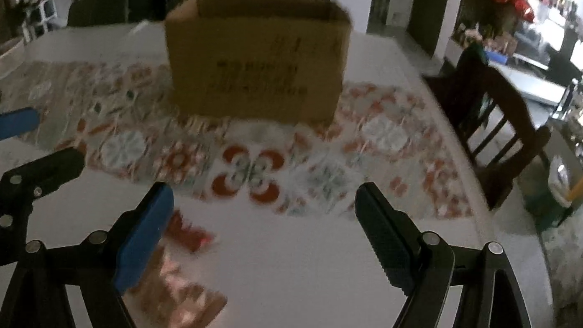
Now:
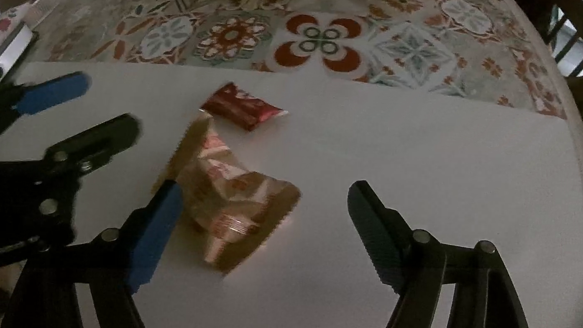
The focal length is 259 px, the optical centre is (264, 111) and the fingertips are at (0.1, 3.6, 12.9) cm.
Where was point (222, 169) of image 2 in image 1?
[176, 281]
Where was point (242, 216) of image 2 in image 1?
[190, 312]
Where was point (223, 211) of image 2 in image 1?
[178, 309]
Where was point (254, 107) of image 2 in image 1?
[195, 233]
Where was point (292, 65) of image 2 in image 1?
[225, 195]
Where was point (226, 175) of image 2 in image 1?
[178, 285]
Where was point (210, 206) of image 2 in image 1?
[169, 307]
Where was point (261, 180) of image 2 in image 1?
[201, 290]
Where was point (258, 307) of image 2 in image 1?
out of view
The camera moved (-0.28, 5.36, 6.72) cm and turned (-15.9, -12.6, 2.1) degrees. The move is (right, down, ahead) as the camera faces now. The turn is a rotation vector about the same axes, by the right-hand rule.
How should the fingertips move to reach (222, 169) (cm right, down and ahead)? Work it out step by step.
Match in image 1: (176, 281)
Lens distortion: too large to triangulate
Estimated depth ≈ 13.1 cm
Right of the camera = (x − centre x) × depth / focal length = (222 − 264) × 13.1 / 259 = -2.1 cm
Down from the camera = (y − centre y) × depth / focal length = (169 − 111) × 13.1 / 259 = 2.9 cm
Offset = (right, down, depth) − fingertips = (-2.1, 2.9, 13.1) − (0.1, 3.6, 12.9) = (-2.2, -0.7, 0.2) cm
Would the fingertips close on that exact spot? maybe
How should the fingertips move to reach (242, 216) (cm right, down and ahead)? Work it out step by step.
Match in image 1: (190, 312)
Lens distortion: too large to triangulate
Estimated depth ≈ 12.0 cm
Right of the camera ≈ -1.1 cm
Down from the camera ≈ 5.2 cm
Offset = (right, down, depth) − fingertips = (-1.1, 5.2, 12.0) − (0.1, 3.6, 12.9) = (-1.2, 1.6, -0.9) cm
Would the fingertips close on that exact spot? maybe
